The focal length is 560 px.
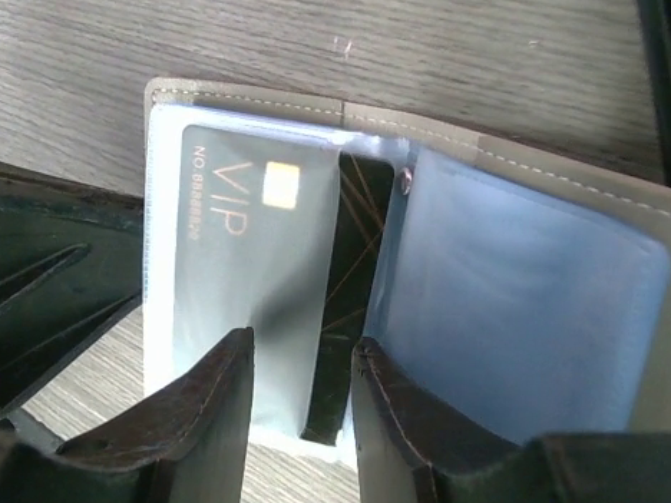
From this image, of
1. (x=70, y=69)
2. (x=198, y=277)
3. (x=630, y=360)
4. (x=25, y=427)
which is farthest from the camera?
(x=25, y=427)

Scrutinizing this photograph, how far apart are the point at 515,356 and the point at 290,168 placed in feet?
0.225

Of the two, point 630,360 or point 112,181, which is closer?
point 630,360

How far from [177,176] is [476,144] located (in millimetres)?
76

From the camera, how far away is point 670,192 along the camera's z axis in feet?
0.341

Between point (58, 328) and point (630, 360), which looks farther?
point (58, 328)

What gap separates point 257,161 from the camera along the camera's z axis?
0.142 meters

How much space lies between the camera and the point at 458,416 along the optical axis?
90 millimetres

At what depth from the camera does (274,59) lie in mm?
151

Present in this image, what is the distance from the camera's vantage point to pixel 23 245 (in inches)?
5.29

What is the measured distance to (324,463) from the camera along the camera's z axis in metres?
0.177

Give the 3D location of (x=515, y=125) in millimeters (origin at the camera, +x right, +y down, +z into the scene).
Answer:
(39, -27, 125)

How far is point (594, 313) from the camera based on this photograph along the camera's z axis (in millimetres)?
104

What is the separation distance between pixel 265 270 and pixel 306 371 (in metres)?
0.031

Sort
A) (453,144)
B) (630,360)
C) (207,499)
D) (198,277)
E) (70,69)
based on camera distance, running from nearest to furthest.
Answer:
(207,499), (630,360), (453,144), (198,277), (70,69)

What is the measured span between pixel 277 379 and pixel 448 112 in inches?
3.31

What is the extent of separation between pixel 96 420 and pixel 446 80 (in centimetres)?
20.0

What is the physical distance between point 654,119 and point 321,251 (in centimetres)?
7.7

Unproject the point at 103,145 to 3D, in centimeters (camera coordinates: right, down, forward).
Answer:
(-7.9, -3.6, 19.0)

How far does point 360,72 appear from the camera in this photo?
0.459 feet

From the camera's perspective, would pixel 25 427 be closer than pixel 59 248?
No

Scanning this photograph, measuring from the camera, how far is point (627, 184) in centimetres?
10.7

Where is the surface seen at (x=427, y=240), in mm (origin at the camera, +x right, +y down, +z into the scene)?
(21, -2, 127)
